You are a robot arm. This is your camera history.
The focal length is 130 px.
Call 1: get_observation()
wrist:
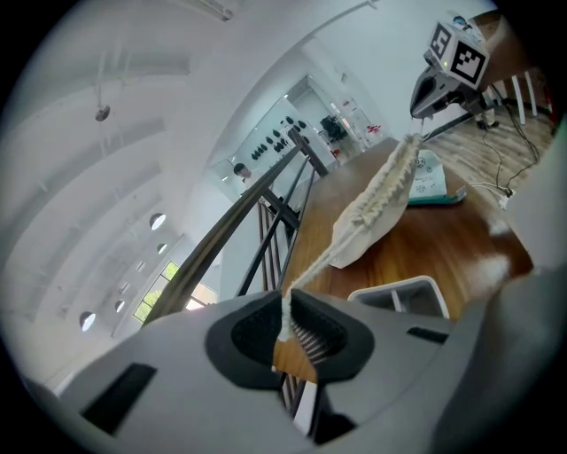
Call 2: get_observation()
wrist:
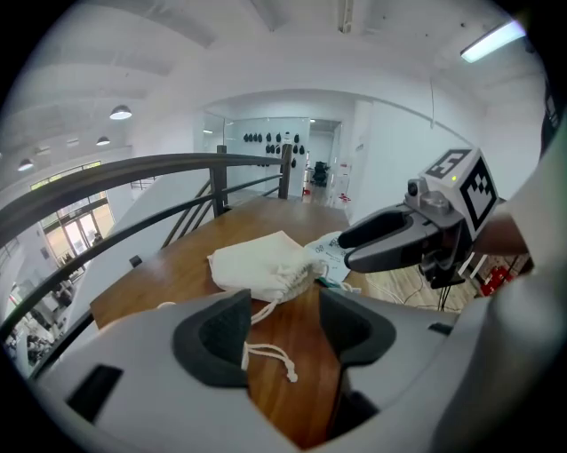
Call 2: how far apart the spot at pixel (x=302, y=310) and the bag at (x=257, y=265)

roughly 0.13 m

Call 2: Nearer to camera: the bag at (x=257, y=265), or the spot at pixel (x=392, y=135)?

Should be the bag at (x=257, y=265).

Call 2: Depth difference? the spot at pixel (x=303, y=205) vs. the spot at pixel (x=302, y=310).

Around 0.58 m, I think.

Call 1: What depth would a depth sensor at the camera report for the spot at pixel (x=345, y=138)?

Depth: 4.70 m.

